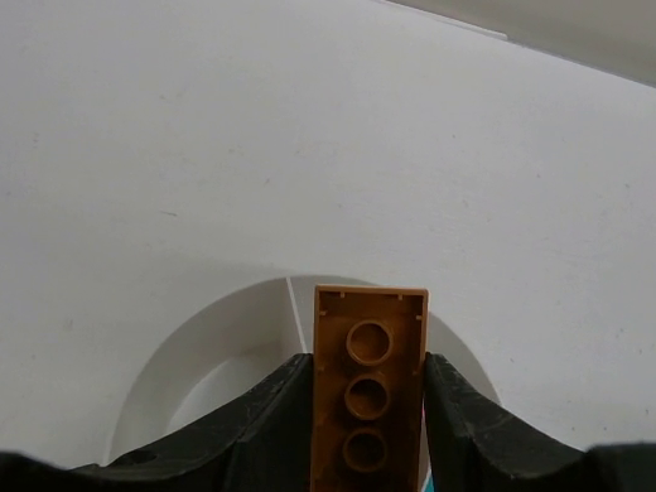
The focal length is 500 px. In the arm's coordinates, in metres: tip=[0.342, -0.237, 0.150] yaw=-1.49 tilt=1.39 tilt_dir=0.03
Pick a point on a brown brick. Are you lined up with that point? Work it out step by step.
Brown brick: at (370, 331)
Where the gripper would land if lowered straight down: (365, 363)
Offset right in the image ≈ -0.002 m
Offset up in the image ≈ 0.004 m
Image right, in the arm's axes = (cos(yaw), sin(yaw)) = (cos(-1.49), sin(-1.49)) = (0.081, -0.997)
Image up, in the arm's axes = (-sin(yaw), cos(yaw)) = (0.997, 0.081)
Move = offset right × image right + offset up × image up = -0.002 × (0.081, -0.997) + 0.004 × (0.997, 0.081) = (0.004, 0.002) m
Goal = tip + move = (0.342, -0.237) + (0.004, 0.002) = (0.346, -0.235) m
Length of the move = √(0.004² + 0.002²) = 0.004 m
Lined up (within 0.02 m)? 0.004 < 0.02, so yes
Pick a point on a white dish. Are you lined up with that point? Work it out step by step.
White dish: at (198, 347)
Where the gripper would land if lowered straight down: (365, 363)
Offset right in the image ≈ -0.057 m
Offset up in the image ≈ 0.027 m
Image right, in the arm's axes = (cos(yaw), sin(yaw)) = (cos(-1.49), sin(-1.49)) = (0.081, -0.997)
Image up, in the arm's axes = (-sin(yaw), cos(yaw)) = (0.997, 0.081)
Move = offset right × image right + offset up × image up = -0.057 × (0.081, -0.997) + 0.027 × (0.997, 0.081) = (0.022, 0.059) m
Goal = tip + move = (0.342, -0.237) + (0.022, 0.059) = (0.364, -0.178) m
Length of the move = √(0.022² + 0.059²) = 0.063 m
Lined up (within 0.02 m)? 0.063 ≥ 0.02, so no
